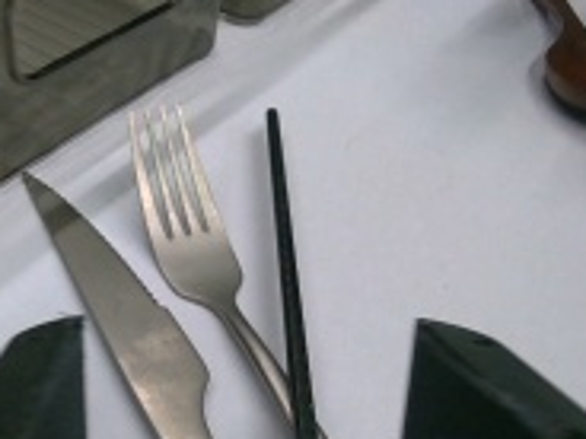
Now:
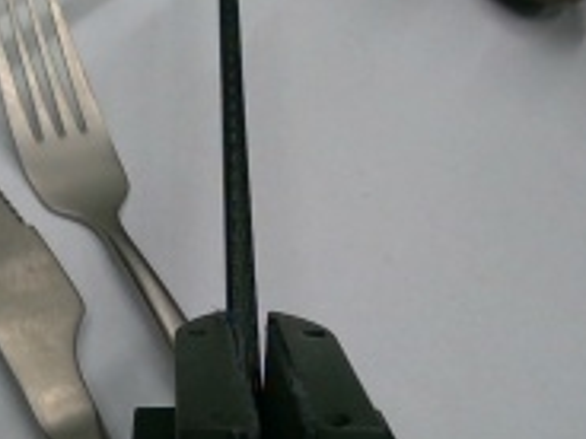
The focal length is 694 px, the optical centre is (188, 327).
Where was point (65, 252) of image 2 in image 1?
[191, 329]
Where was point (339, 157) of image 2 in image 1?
[423, 252]
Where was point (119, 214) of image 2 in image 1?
[235, 299]
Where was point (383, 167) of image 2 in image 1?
[463, 261]
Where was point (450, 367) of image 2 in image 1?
hidden
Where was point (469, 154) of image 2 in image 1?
[542, 250]
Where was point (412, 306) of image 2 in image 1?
hidden
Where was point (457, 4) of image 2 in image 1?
[528, 118]
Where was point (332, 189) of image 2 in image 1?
[418, 280]
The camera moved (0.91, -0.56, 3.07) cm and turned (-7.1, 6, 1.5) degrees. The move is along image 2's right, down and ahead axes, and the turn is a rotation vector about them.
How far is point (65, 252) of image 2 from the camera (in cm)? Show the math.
Same point in image 1: (191, 329)
Lens distortion: small
Corrected for the turn = (191, 329) rotated by (7.1, -6, -1.5) degrees = (117, 243)
Disparity in x = 117 - 65 = 52 px
Pixels from centre = 117 - 188 = -71 px
Depth = (focal length * move right - pixels from centre * move ahead) / disparity = (694 * 0.91 - (-71) * 3.07) / 52 = (631.54 - (-217.97)) / 52 = 849.51 / 52 = 16.3 cm
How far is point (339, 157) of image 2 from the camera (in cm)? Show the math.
Same point in image 1: (423, 252)
Lens distortion: small
Corrected for the turn = (423, 252) rotated by (7.1, -6, -1.5) degrees = (345, 162)
Disparity in x = 345 - 339 = 6 px, too small to triangulate
Estimated depth ~ 19.5 cm
